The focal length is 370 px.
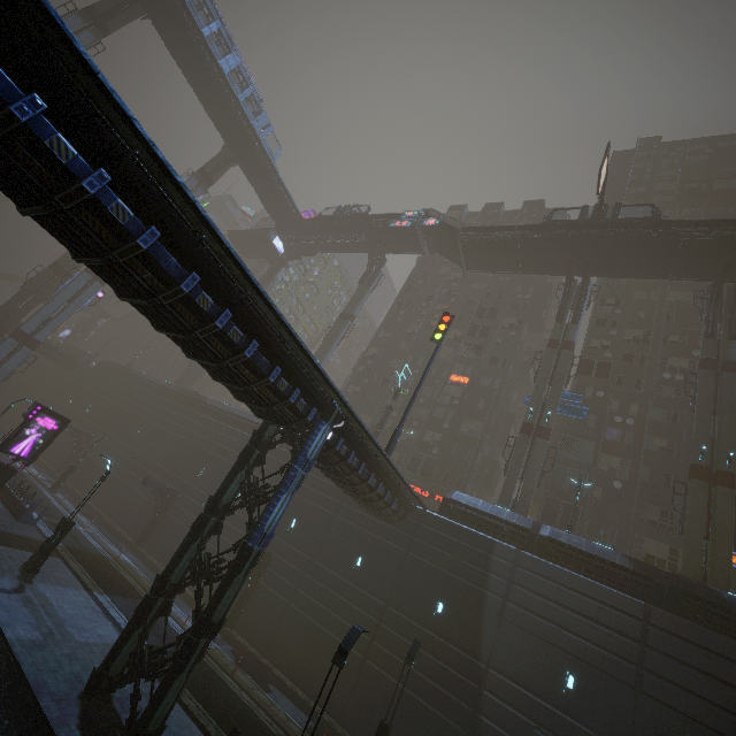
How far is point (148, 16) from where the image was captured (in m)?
37.3

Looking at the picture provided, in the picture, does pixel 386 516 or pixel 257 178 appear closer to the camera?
pixel 386 516

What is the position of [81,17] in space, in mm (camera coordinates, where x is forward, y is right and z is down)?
(34125, -26607, -32472)

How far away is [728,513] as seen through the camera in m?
22.2

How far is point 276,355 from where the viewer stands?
12.1 metres

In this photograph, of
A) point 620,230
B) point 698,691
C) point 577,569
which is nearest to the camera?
point 698,691

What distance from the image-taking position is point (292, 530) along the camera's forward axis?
27.0m

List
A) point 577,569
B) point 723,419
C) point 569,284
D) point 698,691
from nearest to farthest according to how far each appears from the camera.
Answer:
point 698,691
point 577,569
point 723,419
point 569,284

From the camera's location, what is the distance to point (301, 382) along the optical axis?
43.6 feet

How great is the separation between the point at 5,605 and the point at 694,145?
270 ft

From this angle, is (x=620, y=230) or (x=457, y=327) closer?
(x=620, y=230)

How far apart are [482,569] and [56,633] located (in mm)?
19946

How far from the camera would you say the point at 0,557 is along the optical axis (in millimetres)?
17000

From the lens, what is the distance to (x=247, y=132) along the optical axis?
144ft

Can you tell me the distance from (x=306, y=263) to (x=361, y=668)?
2805 inches

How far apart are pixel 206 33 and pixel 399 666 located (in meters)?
56.5

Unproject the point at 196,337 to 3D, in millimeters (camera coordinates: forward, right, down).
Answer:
(10320, -4822, -855)

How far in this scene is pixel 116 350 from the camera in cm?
7944

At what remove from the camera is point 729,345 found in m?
27.9

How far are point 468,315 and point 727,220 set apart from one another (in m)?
25.5

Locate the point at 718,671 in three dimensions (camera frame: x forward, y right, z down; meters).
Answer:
(15.91, 15.14, 13.10)

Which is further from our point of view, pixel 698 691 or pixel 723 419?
pixel 723 419

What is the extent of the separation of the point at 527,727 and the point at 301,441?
16805 millimetres
